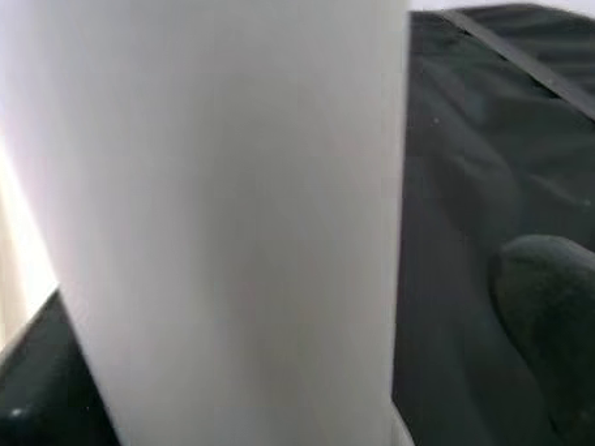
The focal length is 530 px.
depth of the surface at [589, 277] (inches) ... 2.9
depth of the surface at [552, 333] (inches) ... 3.0
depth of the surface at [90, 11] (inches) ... 2.6
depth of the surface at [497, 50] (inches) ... 14.0
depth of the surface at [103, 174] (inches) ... 2.5
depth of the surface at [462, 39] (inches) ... 15.2
